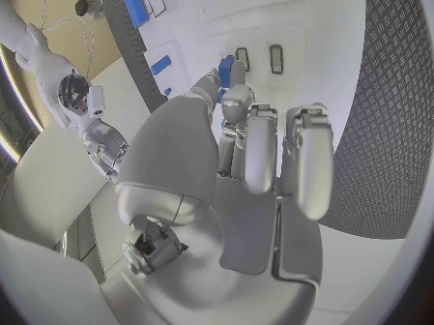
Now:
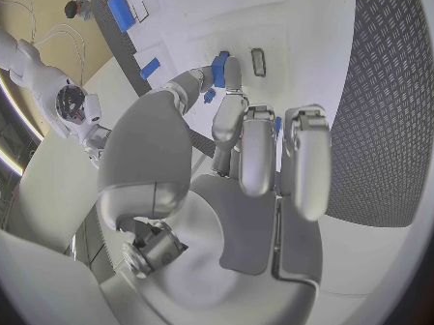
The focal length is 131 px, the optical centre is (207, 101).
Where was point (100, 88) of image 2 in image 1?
[104, 88]
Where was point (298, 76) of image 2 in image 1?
[313, 75]
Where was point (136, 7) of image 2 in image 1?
[153, 1]
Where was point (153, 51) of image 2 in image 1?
[165, 49]
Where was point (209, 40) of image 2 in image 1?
[227, 36]
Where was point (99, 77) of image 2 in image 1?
[104, 77]
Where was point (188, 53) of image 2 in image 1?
[202, 51]
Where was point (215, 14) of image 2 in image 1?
[235, 10]
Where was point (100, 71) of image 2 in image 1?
[106, 70]
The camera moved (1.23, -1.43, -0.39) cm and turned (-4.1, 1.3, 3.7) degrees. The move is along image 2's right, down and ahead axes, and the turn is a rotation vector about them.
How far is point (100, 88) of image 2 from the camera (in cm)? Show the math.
Match in image 1: (104, 88)
Lens distortion: too large to triangulate
Depth by eye ≈ 107.2 cm
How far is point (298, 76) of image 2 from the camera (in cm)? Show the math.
Match in image 1: (313, 75)
Lens distortion: too large to triangulate
Depth by eye ≈ 9.9 cm
